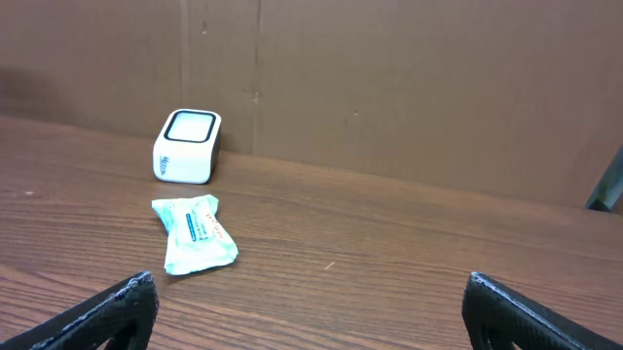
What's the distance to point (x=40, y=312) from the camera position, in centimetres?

27.5 centimetres

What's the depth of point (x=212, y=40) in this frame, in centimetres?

57.1 centimetres

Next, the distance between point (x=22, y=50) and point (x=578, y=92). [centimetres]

104.0 centimetres

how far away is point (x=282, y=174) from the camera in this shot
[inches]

23.1 inches

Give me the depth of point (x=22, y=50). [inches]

24.6 inches

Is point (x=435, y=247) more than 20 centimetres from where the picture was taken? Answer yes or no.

Yes

